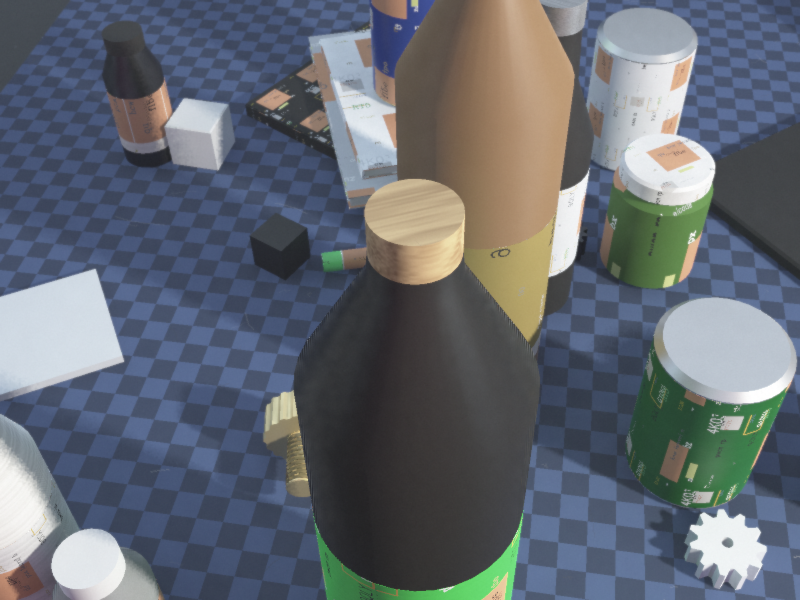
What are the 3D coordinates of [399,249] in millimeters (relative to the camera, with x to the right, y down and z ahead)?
(0, -15, 280)

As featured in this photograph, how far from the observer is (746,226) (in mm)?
719

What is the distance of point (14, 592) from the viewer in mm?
458

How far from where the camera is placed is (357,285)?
1.019 feet

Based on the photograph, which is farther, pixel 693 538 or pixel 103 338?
pixel 103 338

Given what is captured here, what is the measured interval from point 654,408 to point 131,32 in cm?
47.3

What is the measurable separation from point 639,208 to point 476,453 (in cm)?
36.6

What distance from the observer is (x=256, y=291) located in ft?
2.289

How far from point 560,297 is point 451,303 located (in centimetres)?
38.3

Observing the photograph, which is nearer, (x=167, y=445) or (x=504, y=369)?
(x=504, y=369)

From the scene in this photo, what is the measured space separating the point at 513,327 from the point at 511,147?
14.2 cm

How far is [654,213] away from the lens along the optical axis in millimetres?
635

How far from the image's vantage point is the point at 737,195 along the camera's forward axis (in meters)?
0.741

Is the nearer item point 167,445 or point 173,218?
point 167,445

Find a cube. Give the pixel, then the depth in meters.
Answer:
(200, 134), 0.767 meters

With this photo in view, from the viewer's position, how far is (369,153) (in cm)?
75.2

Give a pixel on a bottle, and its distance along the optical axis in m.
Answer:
[417,415], 0.308 m

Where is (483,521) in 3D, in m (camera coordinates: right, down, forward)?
(0.030, 0.080, 0.347)

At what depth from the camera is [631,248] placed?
66.5 centimetres
